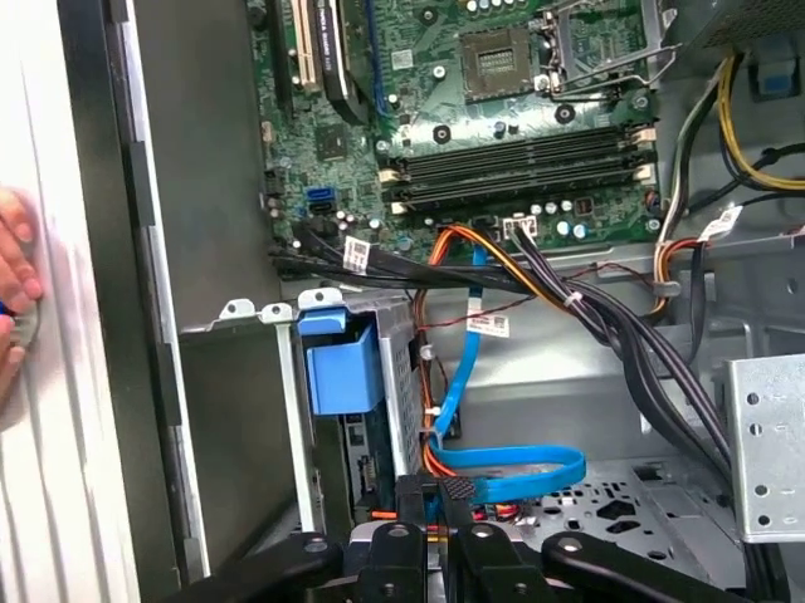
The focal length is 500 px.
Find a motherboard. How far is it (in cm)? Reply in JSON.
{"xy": [420, 116], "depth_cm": 31.8}
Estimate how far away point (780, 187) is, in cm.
25.0
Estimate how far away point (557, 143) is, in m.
0.299
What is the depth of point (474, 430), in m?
0.340
